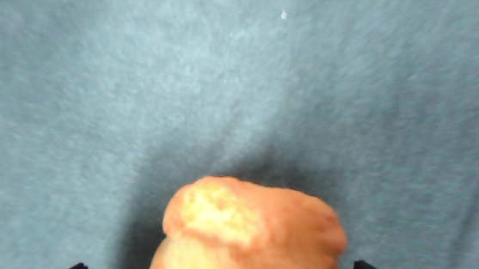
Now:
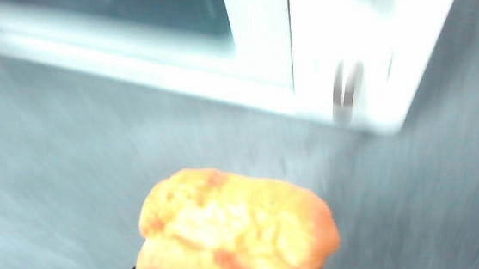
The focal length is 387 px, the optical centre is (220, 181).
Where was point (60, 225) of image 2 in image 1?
out of view
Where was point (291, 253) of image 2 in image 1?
moved
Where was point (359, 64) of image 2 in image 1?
out of view
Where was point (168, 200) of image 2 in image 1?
moved
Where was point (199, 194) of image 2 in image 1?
moved
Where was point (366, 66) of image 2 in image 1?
out of view
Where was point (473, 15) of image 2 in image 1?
out of view
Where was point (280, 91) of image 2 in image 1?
out of view
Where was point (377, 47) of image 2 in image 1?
out of view
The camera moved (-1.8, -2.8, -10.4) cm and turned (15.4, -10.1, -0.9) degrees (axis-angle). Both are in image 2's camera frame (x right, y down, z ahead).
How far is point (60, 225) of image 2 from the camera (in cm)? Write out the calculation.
Same point in image 1: out of view, so can't triangulate
Depth by eye ≈ 30.0 cm
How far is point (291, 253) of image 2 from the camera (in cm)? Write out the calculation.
Same point in image 1: it moved, so can't triangulate
Depth by eye ≈ 9.1 cm
